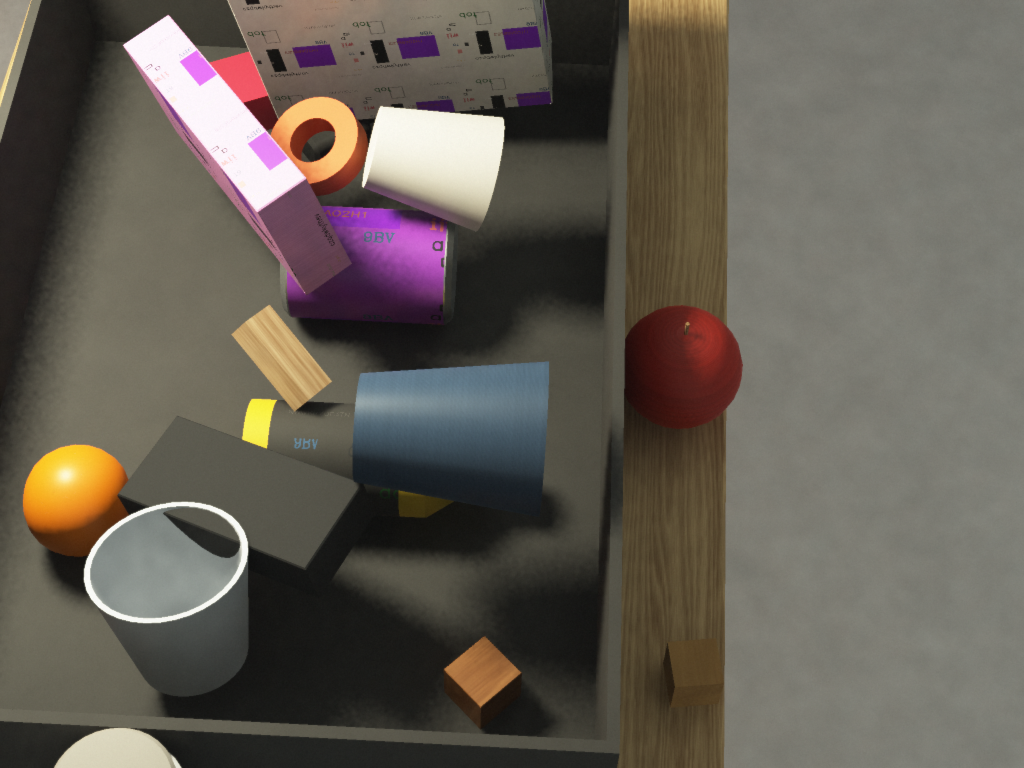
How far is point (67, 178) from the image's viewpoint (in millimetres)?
1216

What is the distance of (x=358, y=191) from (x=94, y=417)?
25.0 centimetres

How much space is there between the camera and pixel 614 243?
41.38 inches

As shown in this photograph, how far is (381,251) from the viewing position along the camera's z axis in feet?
3.59

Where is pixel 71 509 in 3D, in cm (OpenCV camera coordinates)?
(-25.6, 7.3, 99.7)

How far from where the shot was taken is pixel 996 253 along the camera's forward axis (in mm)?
2127

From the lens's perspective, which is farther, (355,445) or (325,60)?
(325,60)

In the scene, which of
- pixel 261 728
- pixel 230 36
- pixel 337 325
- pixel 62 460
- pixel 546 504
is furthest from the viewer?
pixel 230 36

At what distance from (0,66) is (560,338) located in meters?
1.39

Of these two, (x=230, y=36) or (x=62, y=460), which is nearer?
(x=62, y=460)

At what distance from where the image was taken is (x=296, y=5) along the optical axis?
43.29 inches

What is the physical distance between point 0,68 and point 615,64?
4.409 feet

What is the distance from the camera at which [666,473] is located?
1.09 metres

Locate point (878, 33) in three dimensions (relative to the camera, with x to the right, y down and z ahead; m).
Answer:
(0.499, -0.477, 2.341)

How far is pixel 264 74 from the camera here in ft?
3.81

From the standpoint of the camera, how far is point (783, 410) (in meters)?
1.99

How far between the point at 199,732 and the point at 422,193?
374 millimetres
